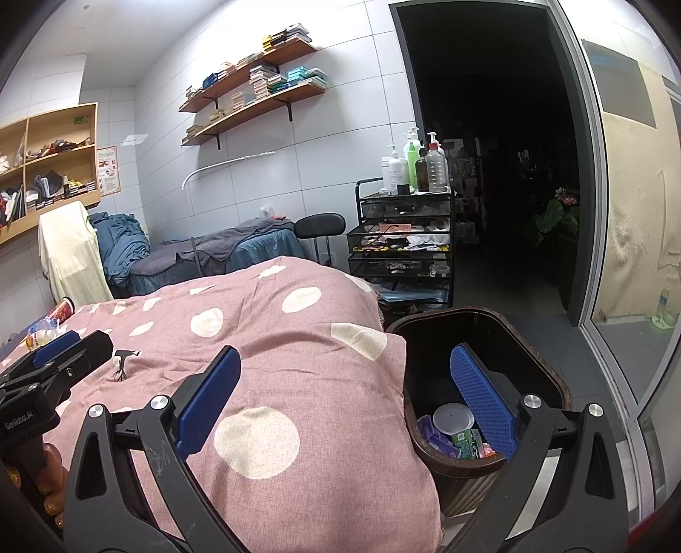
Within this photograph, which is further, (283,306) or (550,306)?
(550,306)

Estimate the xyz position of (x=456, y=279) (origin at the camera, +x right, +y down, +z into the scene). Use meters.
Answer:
(0.981, 0.042, 2.187)

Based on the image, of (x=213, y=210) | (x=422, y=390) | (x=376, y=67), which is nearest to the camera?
(x=422, y=390)

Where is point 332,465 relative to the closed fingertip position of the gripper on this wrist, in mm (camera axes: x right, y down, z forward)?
(-11, 102, 24)

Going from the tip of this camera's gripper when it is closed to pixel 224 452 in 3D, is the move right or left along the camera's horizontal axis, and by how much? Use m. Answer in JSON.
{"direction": "left", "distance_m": 0.091}

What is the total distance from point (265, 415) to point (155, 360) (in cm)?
22.8

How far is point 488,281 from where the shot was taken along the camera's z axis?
79.92 inches

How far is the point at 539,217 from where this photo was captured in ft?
5.197

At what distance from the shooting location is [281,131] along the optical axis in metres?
1.438

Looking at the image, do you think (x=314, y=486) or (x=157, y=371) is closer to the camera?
(x=314, y=486)

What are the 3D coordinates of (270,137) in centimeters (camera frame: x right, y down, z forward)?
(-48.9, -89.0, 148.2)

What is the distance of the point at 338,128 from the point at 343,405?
1445 millimetres

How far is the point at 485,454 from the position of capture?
341 millimetres

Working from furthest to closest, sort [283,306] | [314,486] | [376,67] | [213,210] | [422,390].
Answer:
[213,210]
[376,67]
[422,390]
[283,306]
[314,486]

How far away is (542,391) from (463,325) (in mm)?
205

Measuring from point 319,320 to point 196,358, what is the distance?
0.704 ft

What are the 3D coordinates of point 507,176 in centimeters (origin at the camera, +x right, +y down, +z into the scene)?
(200.9, -121.9, 263.5)

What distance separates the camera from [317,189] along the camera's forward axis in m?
1.499

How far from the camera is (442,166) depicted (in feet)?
2.683

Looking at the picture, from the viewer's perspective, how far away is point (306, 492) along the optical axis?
0.430 ft

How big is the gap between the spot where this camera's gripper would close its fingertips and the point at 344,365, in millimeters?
141

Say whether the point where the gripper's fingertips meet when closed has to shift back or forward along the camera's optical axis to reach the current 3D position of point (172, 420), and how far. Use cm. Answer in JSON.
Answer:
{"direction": "back", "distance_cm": 7.0}

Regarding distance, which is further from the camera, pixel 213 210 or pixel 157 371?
pixel 213 210

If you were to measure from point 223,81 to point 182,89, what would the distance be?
850mm

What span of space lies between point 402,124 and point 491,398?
139.9cm

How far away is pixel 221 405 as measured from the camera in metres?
0.085

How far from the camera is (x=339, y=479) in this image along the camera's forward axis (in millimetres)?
145
